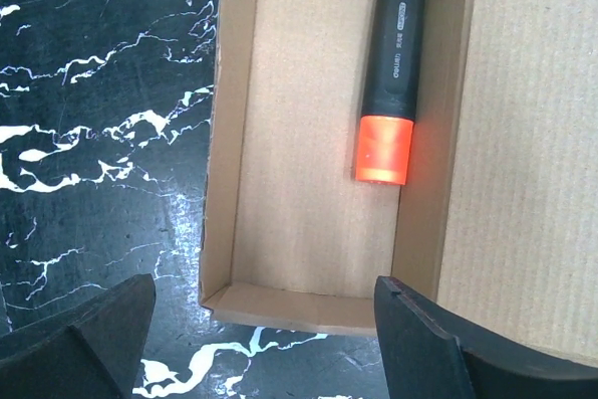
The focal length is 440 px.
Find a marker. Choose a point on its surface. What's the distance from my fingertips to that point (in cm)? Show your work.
Where the fingertips would meet: at (260, 285), depth: about 14.9 cm
Marker: at (390, 88), depth: about 21.7 cm
Forward = object depth - fingertip depth = 21.7 - 14.9 = 6.8 cm
Right of the fingertips: about 6.1 cm
Down from the fingertips: about -9.0 cm
Distance = sqrt(forward^2 + right^2 + down^2) = sqrt(6.8^2 + 6.1^2 + (-9.0)^2) = 12.8 cm
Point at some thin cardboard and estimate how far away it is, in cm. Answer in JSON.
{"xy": [559, 249], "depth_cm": 16.7}
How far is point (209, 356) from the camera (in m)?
0.25
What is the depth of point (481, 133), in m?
0.18
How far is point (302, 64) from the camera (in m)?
0.23
